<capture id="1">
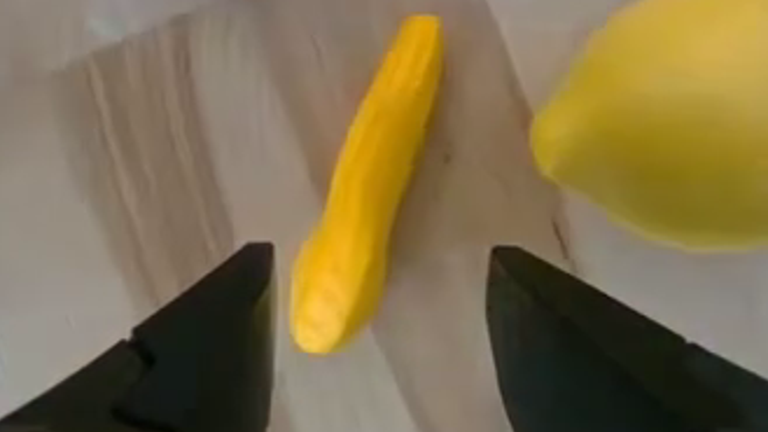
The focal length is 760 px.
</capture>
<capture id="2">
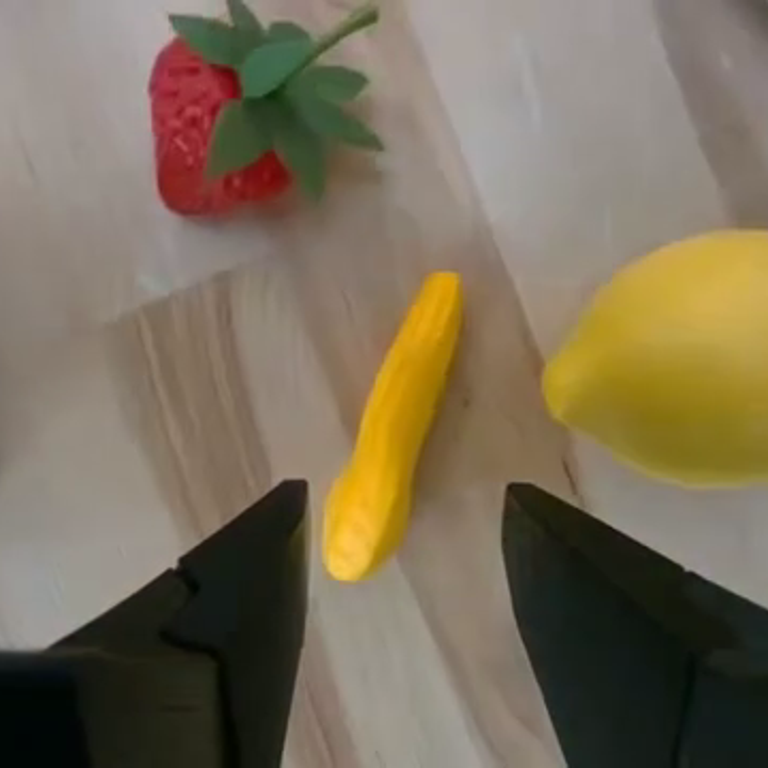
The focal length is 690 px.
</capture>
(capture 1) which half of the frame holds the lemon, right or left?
right
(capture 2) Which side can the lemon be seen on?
right
